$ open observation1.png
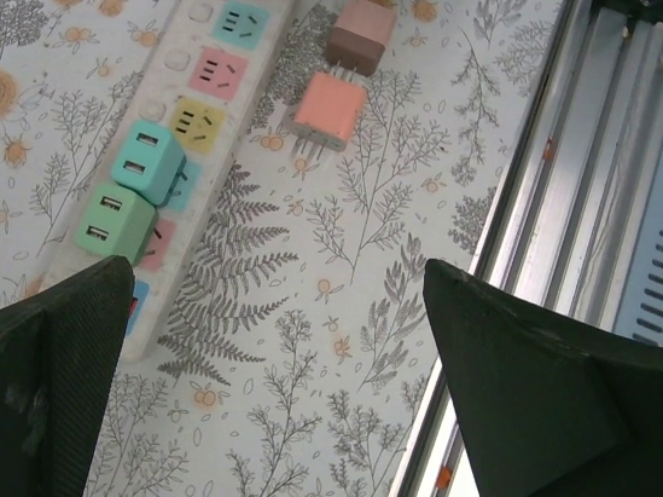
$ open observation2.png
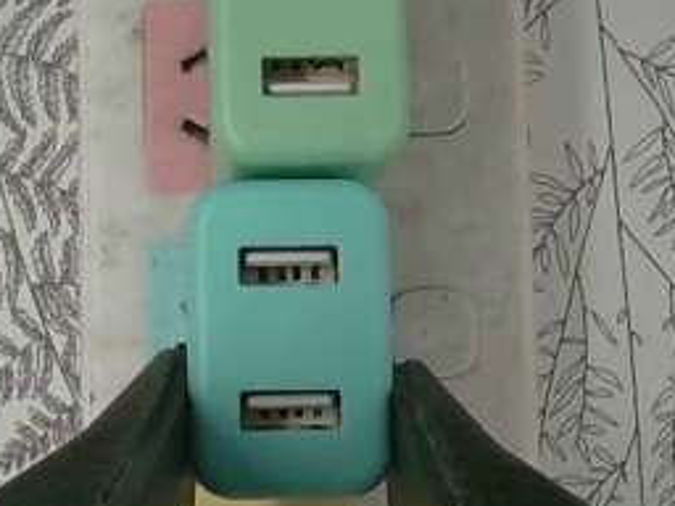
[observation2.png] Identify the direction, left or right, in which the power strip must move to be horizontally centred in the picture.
left

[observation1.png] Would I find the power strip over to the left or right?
left

